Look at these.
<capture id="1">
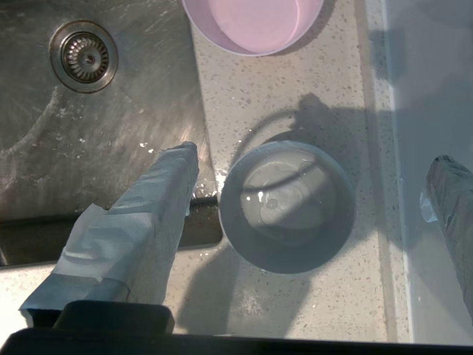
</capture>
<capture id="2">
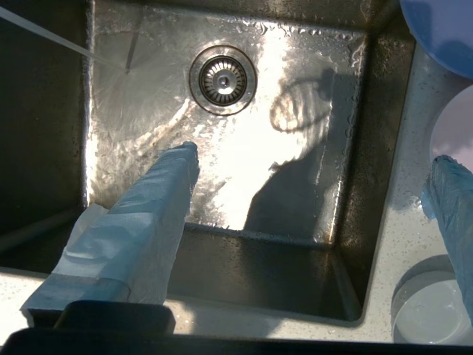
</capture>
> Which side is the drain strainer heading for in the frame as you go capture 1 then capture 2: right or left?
right
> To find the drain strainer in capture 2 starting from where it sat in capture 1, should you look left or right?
right
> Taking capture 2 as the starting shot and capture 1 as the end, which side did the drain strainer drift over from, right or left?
right
